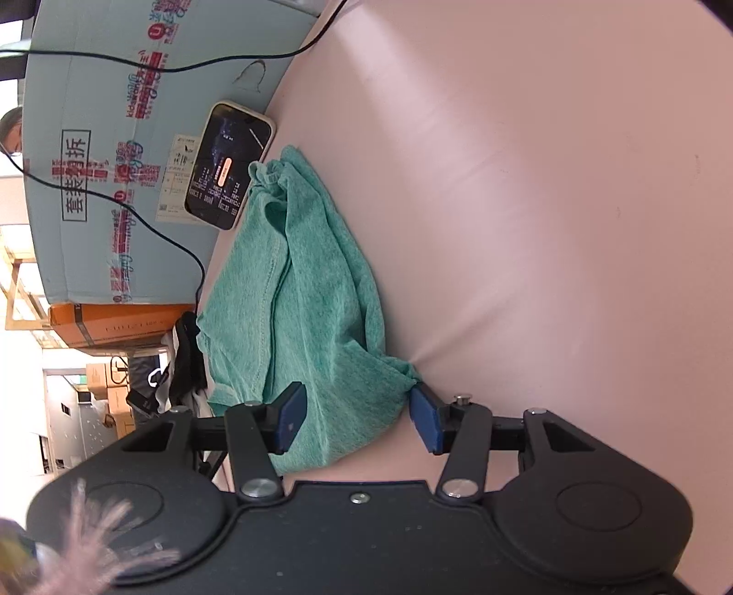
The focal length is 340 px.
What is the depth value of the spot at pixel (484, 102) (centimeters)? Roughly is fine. Around 12 cm.
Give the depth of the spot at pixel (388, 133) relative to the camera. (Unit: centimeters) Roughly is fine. 17 cm from the camera.
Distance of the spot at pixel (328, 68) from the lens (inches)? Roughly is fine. Approximately 9 in.
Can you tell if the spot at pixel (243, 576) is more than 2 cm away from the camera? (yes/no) Yes.
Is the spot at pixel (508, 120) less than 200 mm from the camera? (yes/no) Yes.
